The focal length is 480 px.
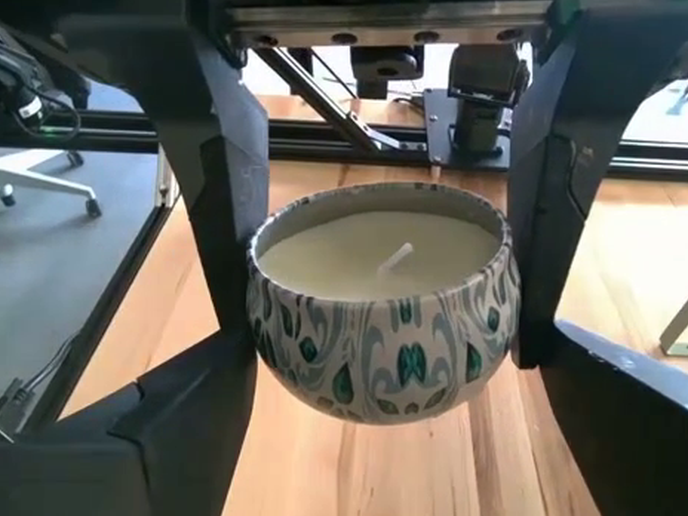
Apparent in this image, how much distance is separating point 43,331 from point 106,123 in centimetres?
110.7

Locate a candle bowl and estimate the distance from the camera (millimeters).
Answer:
[261, 322], 101 millimeters

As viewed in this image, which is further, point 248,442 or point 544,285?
point 248,442

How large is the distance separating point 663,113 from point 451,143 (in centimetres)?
36.4

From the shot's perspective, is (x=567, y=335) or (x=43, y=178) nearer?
(x=567, y=335)

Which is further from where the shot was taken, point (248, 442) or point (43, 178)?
point (43, 178)

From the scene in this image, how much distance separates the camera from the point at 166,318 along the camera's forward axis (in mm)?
448

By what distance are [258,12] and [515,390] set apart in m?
0.359

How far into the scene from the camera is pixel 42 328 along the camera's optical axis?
1517mm

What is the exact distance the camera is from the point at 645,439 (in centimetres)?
7.1

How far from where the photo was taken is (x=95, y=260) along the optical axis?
1.743 metres

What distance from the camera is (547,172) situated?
3.96 inches

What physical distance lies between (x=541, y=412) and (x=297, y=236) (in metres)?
0.329

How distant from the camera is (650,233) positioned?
52.7 cm

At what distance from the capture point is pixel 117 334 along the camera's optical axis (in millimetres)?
435

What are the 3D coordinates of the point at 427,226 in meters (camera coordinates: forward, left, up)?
(0.123, -0.022, 0.008)

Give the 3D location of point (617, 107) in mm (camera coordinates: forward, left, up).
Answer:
(96, -56, 31)

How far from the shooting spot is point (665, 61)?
92mm
